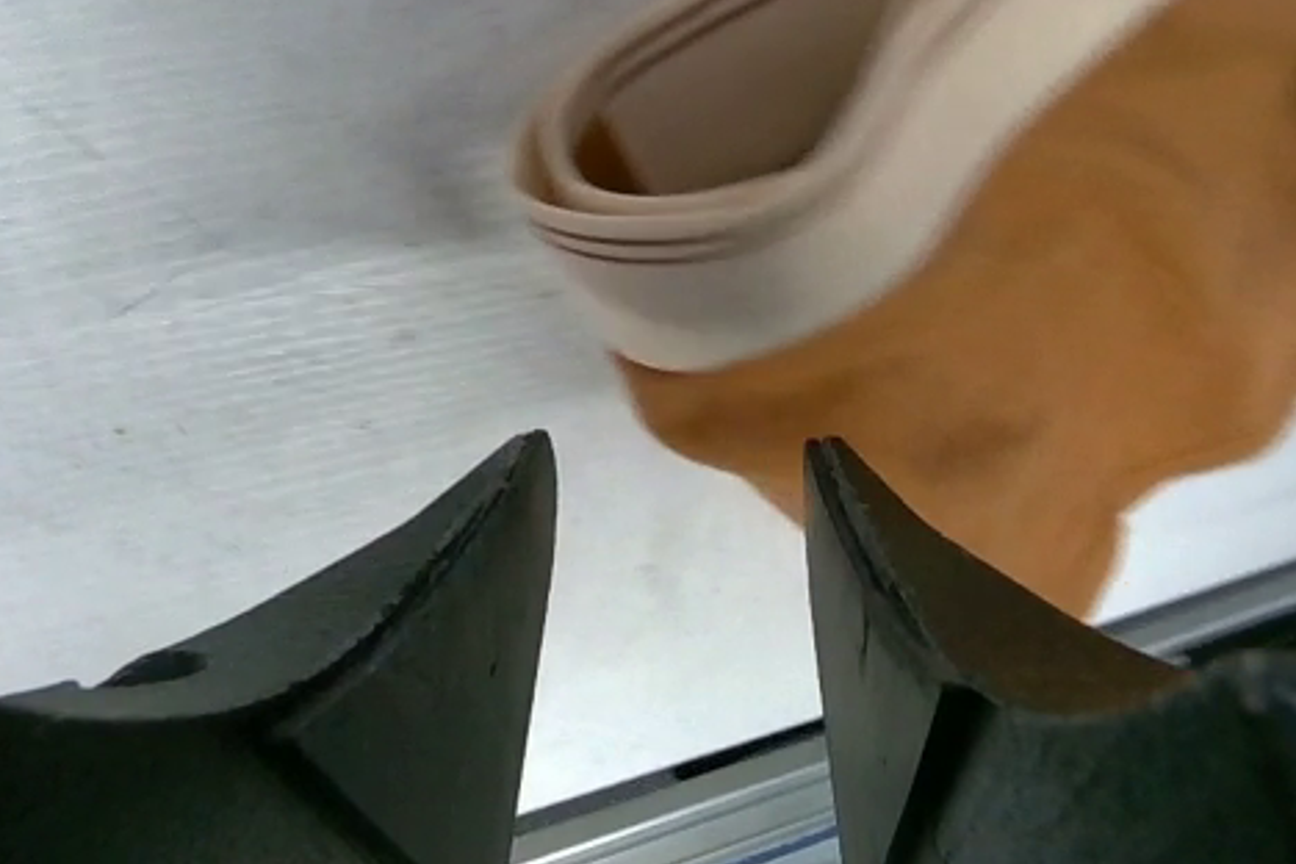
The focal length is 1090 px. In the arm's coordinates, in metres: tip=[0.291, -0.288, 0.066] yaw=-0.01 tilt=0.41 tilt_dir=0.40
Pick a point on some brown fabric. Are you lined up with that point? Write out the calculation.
Brown fabric: at (1172, 258)
Where the gripper would land: (589, 259)
Gap right in the picture: about 0.117 m
Gap up in the picture: about -0.023 m
Picture right, in the arm's axes = (cos(yaw), sin(yaw)) = (cos(-0.01), sin(-0.01)) = (1.000, -0.010)
Picture up, in the arm's axes = (-sin(yaw), cos(yaw)) = (0.010, 1.000)
Move = gap right * picture right + gap up * picture up = 0.117 * (1.000, -0.010) + (-0.023) * (0.010, 1.000) = (0.117, -0.024) m
Goal = tip + move = (0.291, -0.288) + (0.117, -0.024) = (0.408, -0.312) m
Distance to move = sqrt(0.117^2 + (-0.024)^2) = 0.119 m
Lined up (within 0.02 m)? 0.119 >= 0.02, so no
